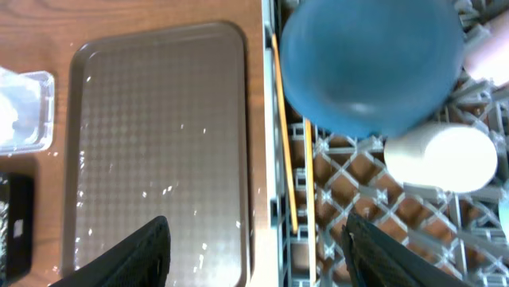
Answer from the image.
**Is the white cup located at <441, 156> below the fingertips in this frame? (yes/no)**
no

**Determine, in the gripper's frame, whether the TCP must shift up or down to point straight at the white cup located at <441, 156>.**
down

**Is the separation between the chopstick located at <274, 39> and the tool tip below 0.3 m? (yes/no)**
yes

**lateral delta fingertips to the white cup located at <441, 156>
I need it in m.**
right 0.168 m

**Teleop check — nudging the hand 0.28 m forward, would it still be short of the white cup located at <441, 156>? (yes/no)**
no

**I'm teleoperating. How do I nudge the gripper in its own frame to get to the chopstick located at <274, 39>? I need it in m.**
right 0.024 m, then up 0.056 m, then forward 0.241 m

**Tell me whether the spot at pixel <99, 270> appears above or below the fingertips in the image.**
below

